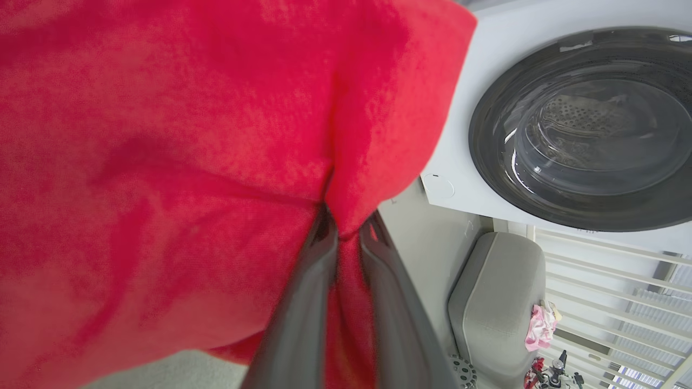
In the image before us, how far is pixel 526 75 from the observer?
427mm

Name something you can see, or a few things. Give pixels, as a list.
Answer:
- garment [161, 161]

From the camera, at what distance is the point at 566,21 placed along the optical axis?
1.203 ft

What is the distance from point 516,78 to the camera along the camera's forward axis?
1.431ft

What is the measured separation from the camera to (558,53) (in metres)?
0.389

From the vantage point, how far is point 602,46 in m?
0.360
